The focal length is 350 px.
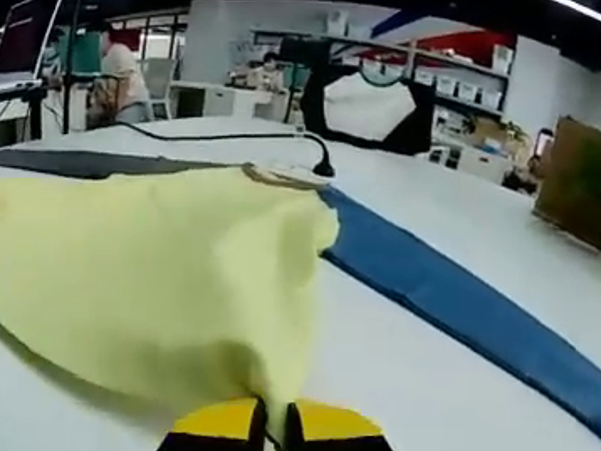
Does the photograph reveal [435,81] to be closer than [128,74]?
No

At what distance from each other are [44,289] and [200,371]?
0.413 feet

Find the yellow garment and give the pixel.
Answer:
(146, 275)

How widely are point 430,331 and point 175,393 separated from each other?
0.601 ft

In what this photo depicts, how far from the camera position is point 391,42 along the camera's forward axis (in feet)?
15.655

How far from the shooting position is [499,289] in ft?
1.054

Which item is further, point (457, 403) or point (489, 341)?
point (489, 341)

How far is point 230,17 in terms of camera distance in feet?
18.706

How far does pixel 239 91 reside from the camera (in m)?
3.449

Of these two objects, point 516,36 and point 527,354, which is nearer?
point 527,354

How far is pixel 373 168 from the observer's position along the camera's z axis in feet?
2.462

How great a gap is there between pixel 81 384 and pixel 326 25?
5.899 meters

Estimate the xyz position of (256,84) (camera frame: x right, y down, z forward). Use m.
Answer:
(-0.575, -1.904, 4.480)

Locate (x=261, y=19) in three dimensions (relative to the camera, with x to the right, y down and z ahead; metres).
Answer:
(-0.640, -3.681, 5.505)

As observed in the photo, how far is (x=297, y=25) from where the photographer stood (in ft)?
17.349

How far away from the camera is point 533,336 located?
0.247 meters

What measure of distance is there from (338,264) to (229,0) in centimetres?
695.4

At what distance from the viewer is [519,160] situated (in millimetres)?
2550
